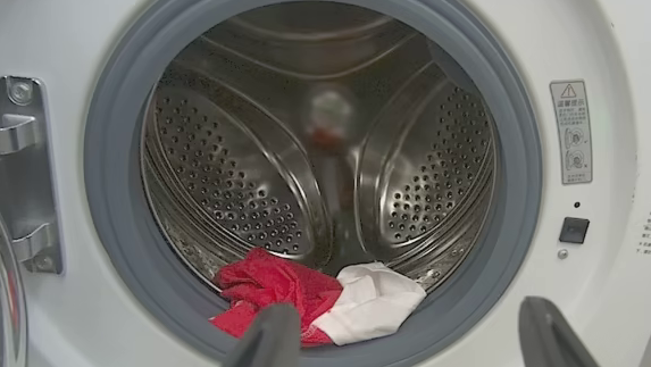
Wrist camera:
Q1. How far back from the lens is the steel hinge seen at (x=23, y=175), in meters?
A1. Close to 0.387 meters.

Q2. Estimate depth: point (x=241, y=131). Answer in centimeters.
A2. It's roughly 75.6 centimeters from the lens.

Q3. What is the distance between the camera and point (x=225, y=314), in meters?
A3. About 0.460 meters.

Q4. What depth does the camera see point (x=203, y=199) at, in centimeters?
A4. That's 78.5 centimeters.

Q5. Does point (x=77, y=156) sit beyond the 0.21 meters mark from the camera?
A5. yes

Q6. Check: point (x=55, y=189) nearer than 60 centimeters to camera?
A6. yes

